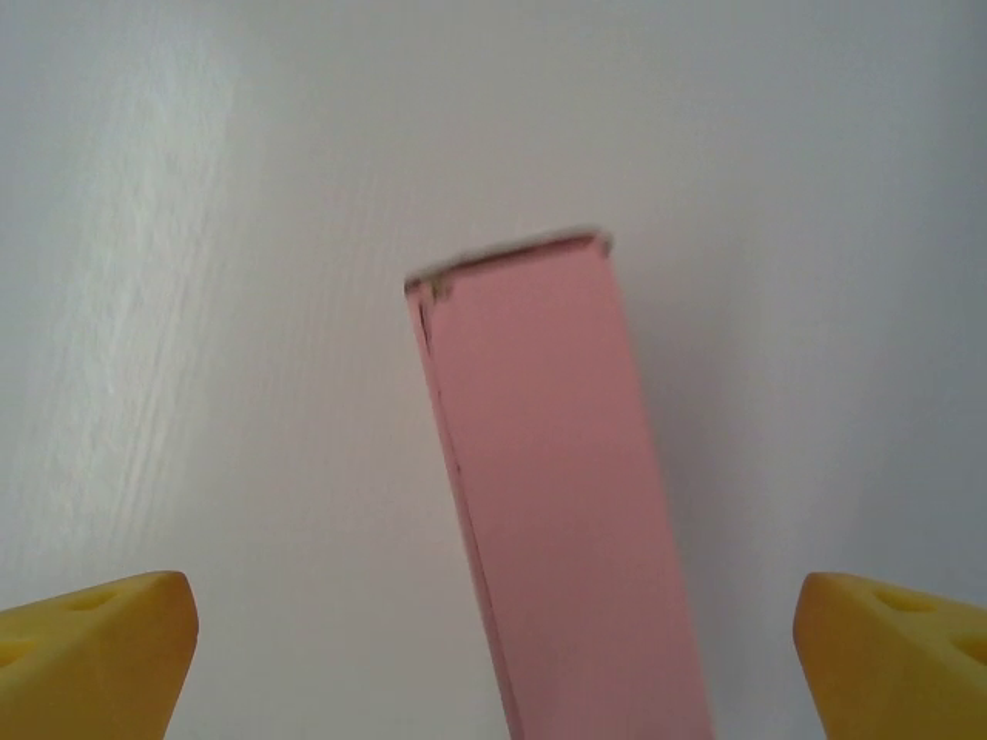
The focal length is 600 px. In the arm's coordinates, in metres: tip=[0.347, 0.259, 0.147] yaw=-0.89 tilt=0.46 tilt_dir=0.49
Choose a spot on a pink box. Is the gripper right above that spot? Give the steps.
Pink box: at (555, 494)
Where the gripper would land: (491, 553)
Gap right in the picture ≈ 0.012 m
Gap up in the picture ≈ 0.012 m
Picture right, in the arm's axes = (cos(yaw), sin(yaw)) = (cos(-0.89), sin(-0.89)) = (0.629, -0.777)
Picture up, in the arm's axes = (-sin(yaw), cos(yaw)) = (0.777, 0.629)
Move = gap right × picture right + gap up × picture up = 0.012 × (0.629, -0.777) + 0.012 × (0.777, 0.629) = (0.017, -0.002) m
Target = tip + move = (0.347, 0.259) + (0.017, -0.002) = (0.364, 0.257) m
Distance to move = √(0.017² + (-0.002)²) = 0.017 m
Lined up (within 0.02 m)? 0.017 < 0.02, so yes
